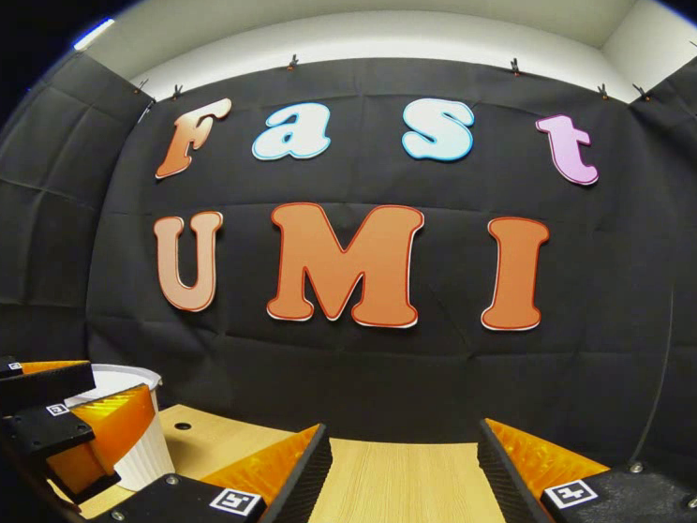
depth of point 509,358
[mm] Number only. 555
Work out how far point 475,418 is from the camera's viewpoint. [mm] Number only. 558
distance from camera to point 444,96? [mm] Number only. 636
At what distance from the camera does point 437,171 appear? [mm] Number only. 612
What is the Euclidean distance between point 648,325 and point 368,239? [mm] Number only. 791
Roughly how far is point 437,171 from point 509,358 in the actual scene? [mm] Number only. 499
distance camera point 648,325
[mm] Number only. 472
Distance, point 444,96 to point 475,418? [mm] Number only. 910
